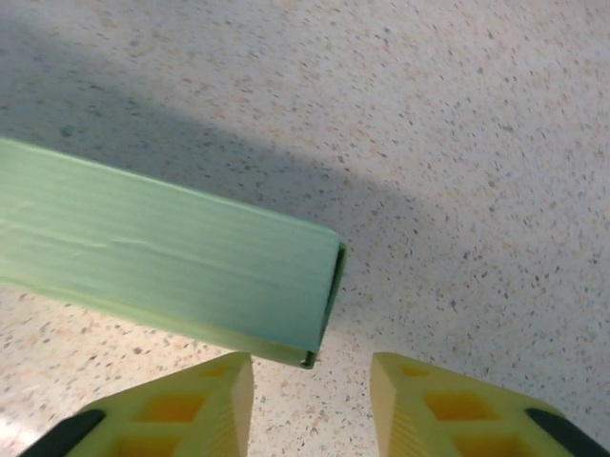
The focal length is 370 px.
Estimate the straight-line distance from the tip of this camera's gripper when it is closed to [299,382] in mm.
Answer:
122

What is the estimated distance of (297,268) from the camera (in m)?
0.116

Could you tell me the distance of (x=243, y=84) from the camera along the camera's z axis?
24.2 cm

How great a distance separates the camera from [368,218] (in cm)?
23.0

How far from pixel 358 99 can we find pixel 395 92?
0.026 metres

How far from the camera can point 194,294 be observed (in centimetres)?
11.0

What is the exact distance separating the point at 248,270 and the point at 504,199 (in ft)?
0.649

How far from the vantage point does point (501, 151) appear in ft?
0.820

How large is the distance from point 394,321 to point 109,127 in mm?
208

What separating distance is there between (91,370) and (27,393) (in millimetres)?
32

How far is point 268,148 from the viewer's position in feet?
0.766

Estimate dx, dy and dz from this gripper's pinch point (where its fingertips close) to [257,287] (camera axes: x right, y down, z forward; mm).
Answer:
(-16, -18, 20)

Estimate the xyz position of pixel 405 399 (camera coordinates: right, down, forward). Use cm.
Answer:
(1.8, 3.0, 6.7)

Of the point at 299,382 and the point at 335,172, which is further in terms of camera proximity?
the point at 335,172

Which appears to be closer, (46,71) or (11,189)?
(11,189)

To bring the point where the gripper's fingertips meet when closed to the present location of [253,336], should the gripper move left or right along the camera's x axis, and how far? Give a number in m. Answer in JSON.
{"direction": "left", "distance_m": 0.017}

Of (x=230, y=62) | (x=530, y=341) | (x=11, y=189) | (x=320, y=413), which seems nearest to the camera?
(x=11, y=189)

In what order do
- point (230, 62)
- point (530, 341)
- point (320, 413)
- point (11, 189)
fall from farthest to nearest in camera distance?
point (230, 62)
point (530, 341)
point (320, 413)
point (11, 189)

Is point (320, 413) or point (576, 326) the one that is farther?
point (576, 326)

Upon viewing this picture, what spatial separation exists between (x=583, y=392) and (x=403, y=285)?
0.408ft

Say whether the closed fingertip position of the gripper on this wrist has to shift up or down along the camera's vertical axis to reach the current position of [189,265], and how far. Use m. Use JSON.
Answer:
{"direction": "up", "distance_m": 0.025}

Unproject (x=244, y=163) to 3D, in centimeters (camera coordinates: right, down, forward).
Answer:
(-3.8, -4.3, 23.0)

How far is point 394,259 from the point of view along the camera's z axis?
22.6 cm

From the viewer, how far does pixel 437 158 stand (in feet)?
0.800

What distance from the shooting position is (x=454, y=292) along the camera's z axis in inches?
8.86

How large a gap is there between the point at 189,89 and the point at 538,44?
0.832 ft

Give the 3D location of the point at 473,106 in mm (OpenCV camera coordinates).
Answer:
(115, -87, 256)
